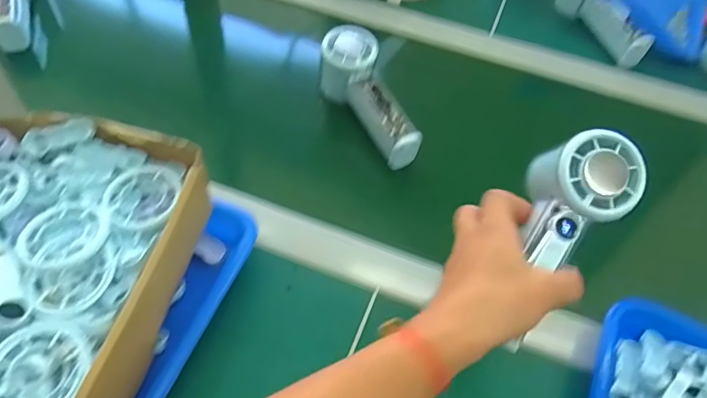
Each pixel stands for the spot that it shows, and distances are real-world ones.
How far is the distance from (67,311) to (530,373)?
1.074 feet

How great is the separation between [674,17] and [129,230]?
0.687m

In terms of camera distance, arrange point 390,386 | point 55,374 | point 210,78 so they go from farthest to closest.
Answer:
point 210,78
point 55,374
point 390,386

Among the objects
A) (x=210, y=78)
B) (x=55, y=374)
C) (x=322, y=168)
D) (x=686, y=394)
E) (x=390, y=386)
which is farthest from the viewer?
(x=210, y=78)

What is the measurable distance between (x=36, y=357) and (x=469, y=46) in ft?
1.824

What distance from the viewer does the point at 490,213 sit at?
335 mm

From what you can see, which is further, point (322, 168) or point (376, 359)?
point (322, 168)

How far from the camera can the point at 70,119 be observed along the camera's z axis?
380 millimetres

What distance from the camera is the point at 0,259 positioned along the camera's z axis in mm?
331

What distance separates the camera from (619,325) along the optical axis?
38.3cm

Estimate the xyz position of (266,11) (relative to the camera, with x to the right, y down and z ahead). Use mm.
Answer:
(-129, -278, 754)

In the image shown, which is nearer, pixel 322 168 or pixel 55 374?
pixel 55 374

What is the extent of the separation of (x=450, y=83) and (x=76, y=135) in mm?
442

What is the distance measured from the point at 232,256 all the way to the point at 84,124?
0.149 meters

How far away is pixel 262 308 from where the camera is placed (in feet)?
1.325

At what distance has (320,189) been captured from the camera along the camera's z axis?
0.651m

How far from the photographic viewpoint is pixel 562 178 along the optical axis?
12.75 inches

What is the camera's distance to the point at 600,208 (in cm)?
32.0

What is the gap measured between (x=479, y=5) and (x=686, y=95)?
26.7 cm

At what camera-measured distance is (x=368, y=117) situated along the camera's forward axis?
503mm

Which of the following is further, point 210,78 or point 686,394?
point 210,78

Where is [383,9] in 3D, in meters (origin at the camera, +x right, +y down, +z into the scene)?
(0.040, -0.248, 0.664)

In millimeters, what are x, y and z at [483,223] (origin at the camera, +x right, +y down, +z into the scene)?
(85, 16, 329)
